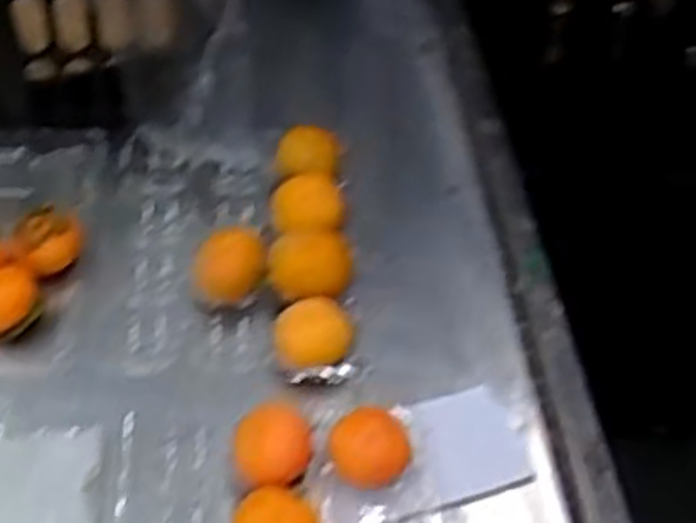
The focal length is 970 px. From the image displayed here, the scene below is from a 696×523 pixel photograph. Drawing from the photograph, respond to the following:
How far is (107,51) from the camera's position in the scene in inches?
27.46

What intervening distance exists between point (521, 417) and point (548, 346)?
0.155ft

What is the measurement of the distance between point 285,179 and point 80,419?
0.229m

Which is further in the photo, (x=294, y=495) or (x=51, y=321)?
(x=51, y=321)

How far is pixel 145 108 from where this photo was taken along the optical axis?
2.319 feet

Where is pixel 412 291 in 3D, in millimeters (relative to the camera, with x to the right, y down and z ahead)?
(42, 21, 685)

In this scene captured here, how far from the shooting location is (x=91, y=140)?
73.6cm

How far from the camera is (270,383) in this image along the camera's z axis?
1.983 feet

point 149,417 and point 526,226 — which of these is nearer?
point 149,417

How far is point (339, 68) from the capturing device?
898 mm

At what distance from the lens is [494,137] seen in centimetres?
74.9

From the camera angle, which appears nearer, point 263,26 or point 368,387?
point 368,387

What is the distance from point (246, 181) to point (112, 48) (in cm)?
13.8

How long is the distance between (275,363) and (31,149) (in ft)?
0.912

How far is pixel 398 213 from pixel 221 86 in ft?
0.526

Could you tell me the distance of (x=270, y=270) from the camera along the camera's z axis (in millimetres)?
641

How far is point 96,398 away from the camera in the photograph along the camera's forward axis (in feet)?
1.920

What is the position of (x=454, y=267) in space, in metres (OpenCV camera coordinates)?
(0.072, 0.005, 0.700)

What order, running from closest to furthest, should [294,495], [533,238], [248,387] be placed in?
1. [294,495]
2. [248,387]
3. [533,238]

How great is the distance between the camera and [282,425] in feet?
1.827

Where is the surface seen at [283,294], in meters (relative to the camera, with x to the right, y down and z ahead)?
(-0.042, 0.022, 0.635)

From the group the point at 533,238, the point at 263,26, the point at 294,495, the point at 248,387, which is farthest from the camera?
the point at 263,26

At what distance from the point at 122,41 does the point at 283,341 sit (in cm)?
25.3
